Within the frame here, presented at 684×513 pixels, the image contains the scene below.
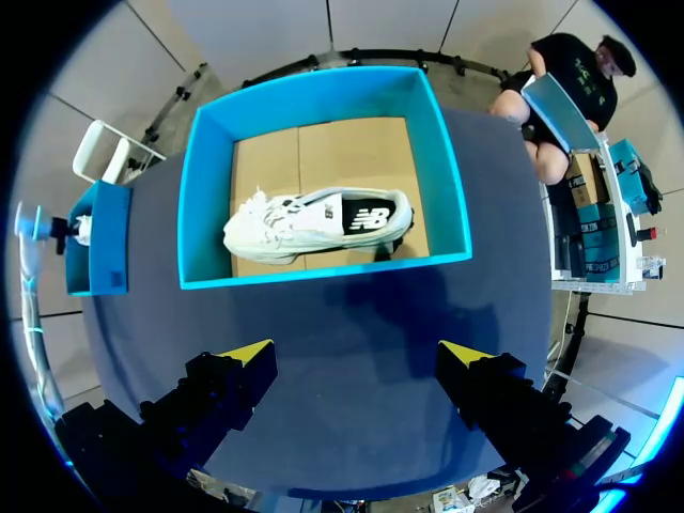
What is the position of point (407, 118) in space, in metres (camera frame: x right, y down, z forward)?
(0.096, -0.273, 0.353)

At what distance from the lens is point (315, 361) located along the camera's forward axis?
0.370 m

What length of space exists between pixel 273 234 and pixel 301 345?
0.204 meters

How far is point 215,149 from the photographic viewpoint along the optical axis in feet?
1.007

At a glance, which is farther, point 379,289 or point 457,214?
point 379,289

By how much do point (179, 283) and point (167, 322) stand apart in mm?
109

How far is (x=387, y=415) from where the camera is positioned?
366 millimetres

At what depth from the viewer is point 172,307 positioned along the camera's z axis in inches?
14.71

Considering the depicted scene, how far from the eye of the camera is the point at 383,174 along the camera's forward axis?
1.228 feet

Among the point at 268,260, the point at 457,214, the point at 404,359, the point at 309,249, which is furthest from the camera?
the point at 404,359

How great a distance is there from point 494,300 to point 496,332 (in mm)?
67

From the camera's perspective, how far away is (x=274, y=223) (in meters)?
0.286

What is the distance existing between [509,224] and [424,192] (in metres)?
0.203

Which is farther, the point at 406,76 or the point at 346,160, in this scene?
the point at 346,160

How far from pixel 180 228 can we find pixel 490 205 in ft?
1.734

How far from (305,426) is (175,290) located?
0.403 meters

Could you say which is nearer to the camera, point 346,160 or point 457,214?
point 457,214

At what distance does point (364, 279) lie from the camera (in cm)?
37.4

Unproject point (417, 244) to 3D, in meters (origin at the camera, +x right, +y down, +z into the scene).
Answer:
(0.103, -0.032, 0.373)

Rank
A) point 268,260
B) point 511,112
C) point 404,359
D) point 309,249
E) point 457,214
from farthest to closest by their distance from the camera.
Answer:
point 511,112 → point 404,359 → point 268,260 → point 309,249 → point 457,214

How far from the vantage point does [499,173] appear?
14.95 inches

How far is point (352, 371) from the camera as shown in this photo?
370mm

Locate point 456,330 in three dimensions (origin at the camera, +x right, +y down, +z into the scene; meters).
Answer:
(0.184, 0.124, 0.371)
